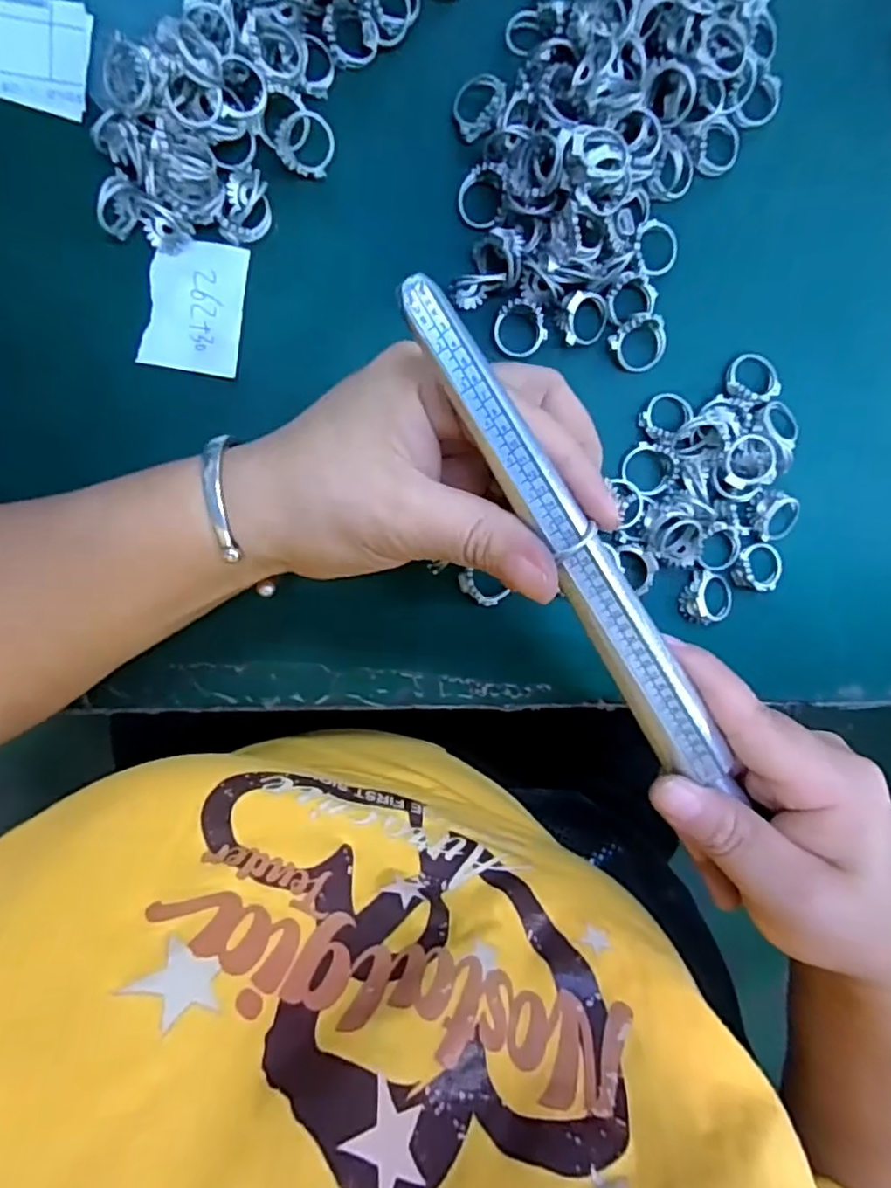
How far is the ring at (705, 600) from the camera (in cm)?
28.7
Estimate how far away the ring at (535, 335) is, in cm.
26.5
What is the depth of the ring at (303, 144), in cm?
25.0
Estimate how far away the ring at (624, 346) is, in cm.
27.0
